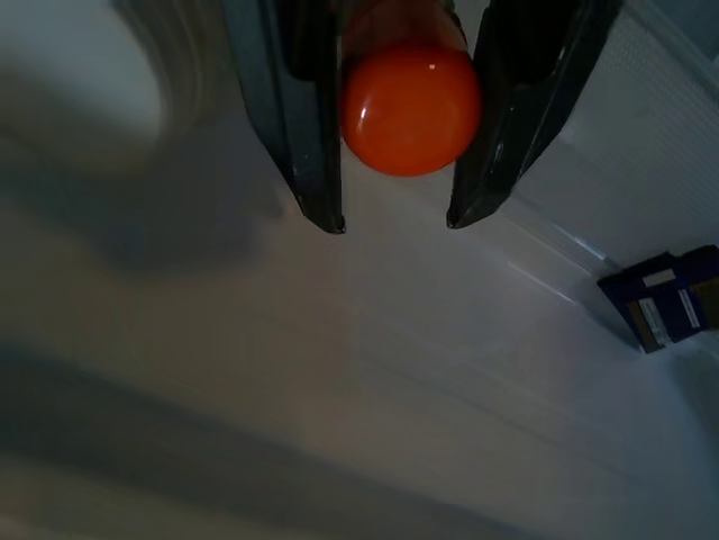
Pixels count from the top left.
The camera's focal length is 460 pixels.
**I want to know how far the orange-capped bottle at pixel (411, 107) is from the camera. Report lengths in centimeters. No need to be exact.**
7 cm

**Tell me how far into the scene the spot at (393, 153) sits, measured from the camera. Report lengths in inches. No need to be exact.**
3 in

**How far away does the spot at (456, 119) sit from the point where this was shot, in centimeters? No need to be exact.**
8 cm

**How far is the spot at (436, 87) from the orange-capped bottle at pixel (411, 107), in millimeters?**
5 mm

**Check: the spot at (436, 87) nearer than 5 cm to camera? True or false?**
False

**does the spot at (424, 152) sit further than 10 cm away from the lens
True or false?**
False

